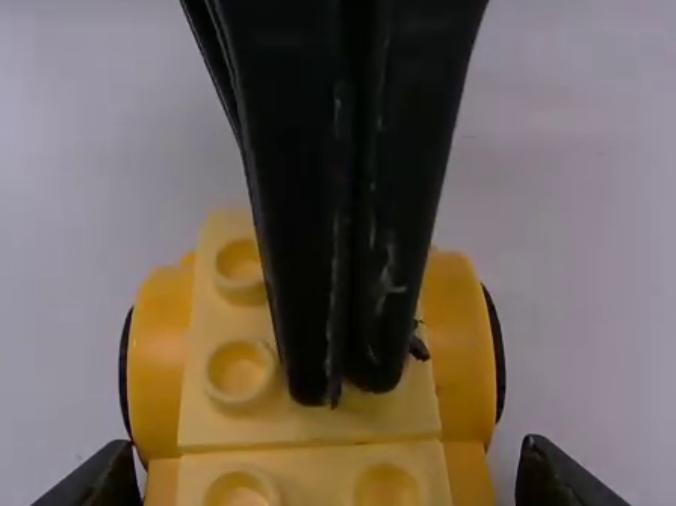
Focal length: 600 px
Could you estimate how far the small yellow car at pixel (x=232, y=408) is from the camera? A rough figure will do.
Approx. 70 millimetres
If you measured from the camera, would pixel (x=617, y=429) or pixel (x=212, y=95) be closer?
Pixel (x=617, y=429)
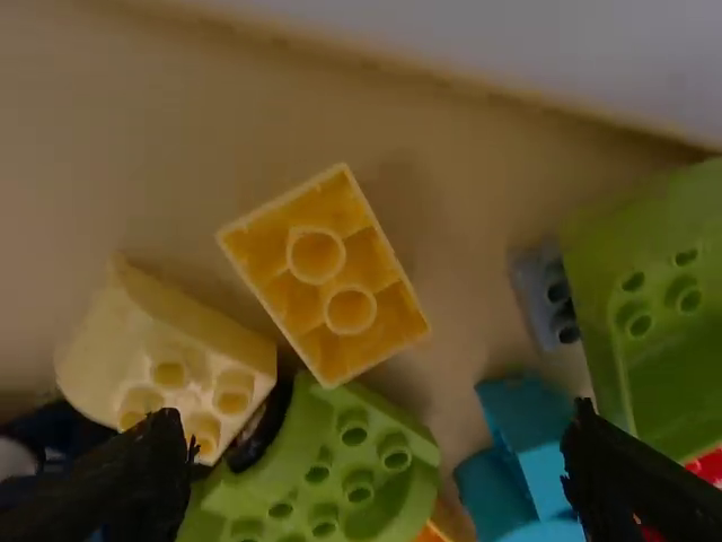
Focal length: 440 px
Could you estimate how far pixel (x=187, y=353) is from the camera? A rough figure will do.
Approx. 111 millimetres
